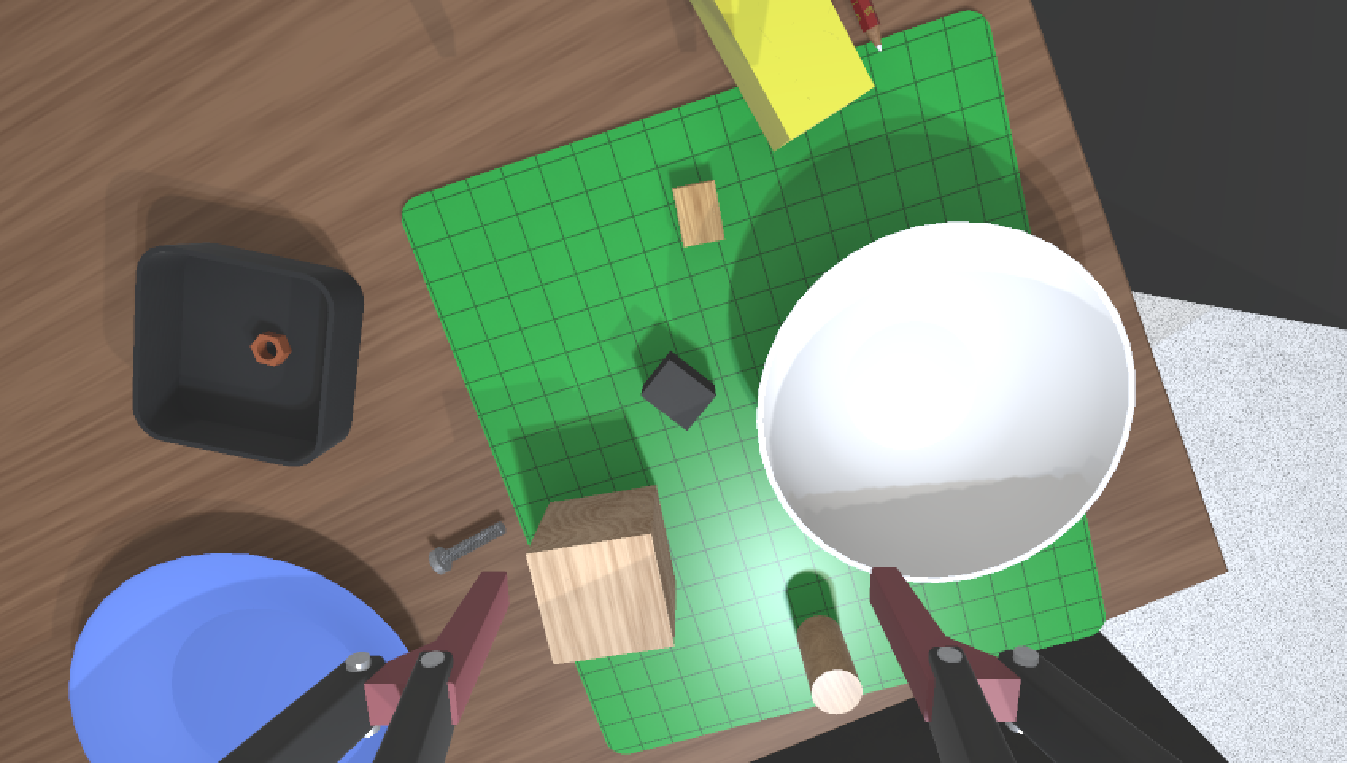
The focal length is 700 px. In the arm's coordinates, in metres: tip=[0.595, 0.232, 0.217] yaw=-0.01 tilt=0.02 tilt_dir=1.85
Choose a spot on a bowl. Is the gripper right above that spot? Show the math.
Bowl: at (945, 401)
Going straight down, the gripper lands at: (687, 395)
Offset right in the picture ≈ 0.142 m
Offset up in the picture ≈ -0.011 m
Picture right, in the arm's axes = (cos(yaw), sin(yaw)) = (cos(-0.01), sin(-0.01)) = (1.000, -0.010)
Picture up, in the arm's axes = (-sin(yaw), cos(yaw)) = (0.010, 1.000)
Move = offset right × picture right + offset up × picture up = 0.142 × (1.000, -0.010) + (-0.011) × (0.010, 1.000) = (0.142, -0.012) m
Goal = tip + move = (0.595, 0.232) + (0.142, -0.012) = (0.737, 0.220) m
Length of the move = √(0.142² + (-0.012)²) = 0.143 m
Lined up (within 0.02 m)? 0.143 ≥ 0.02, so no
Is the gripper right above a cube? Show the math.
Cube: at (604, 576)
Going straight down, the gripper lands at: (687, 395)
Offset right in the picture ≈ -0.042 m
Offset up in the picture ≈ -0.082 m
Picture right, in the arm's axes = (cos(yaw), sin(yaw)) = (cos(-0.01), sin(-0.01)) = (1.000, -0.010)
Picture up, in the arm's axes = (-sin(yaw), cos(yaw)) = (0.010, 1.000)
Move = offset right × picture right + offset up × picture up = -0.042 × (1.000, -0.010) + (-0.082) × (0.010, 1.000) = (-0.043, -0.082) m
Goal = tip + move = (0.595, 0.232) + (-0.043, -0.082) = (0.552, 0.150) m
Length of the move = √((-0.043)² + (-0.082)²) = 0.093 m
Lined up (within 0.02 m)? 0.093 ≥ 0.02, so no
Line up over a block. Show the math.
Block: at (679, 390)
Going straight down, the gripper lands at: (687, 395)
Offset right in the picture ≈ -0.004 m
Offset up in the picture ≈ 0.003 m
Picture right, in the arm's axes = (cos(yaw), sin(yaw)) = (cos(-0.01), sin(-0.01)) = (1.000, -0.010)
Picture up, in the arm's axes = (-sin(yaw), cos(yaw)) = (0.010, 1.000)
Move = offset right × picture right + offset up × picture up = -0.004 × (1.000, -0.010) + 0.003 × (0.010, 1.000) = (-0.004, 0.003) m
Goal = tip + move = (0.595, 0.232) + (-0.004, 0.003) = (0.591, 0.235) m
Length of the move = √((-0.004)² + 0.003²) = 0.005 m
Lined up before the move (within 0.02 m)? 0.005 < 0.02, so yes
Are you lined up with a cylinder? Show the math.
Cylinder: at (828, 665)
Going straight down, the gripper lands at: (687, 395)
Offset right in the picture ≈ 0.074 m
Offset up in the picture ≈ -0.145 m
Picture right, in the arm's axes = (cos(yaw), sin(yaw)) = (cos(-0.01), sin(-0.01)) = (1.000, -0.010)
Picture up, in the arm's axes = (-sin(yaw), cos(yaw)) = (0.010, 1.000)
Move = offset right × picture right + offset up × picture up = 0.074 × (1.000, -0.010) + (-0.145) × (0.010, 1.000) = (0.073, -0.146) m
Goal = tip + move = (0.595, 0.232) + (0.073, -0.146) = (0.668, 0.086) m
Length of the move = √(0.073² + (-0.146)²) = 0.163 m
Lined up (within 0.02 m)? 0.163 ≥ 0.02, so no
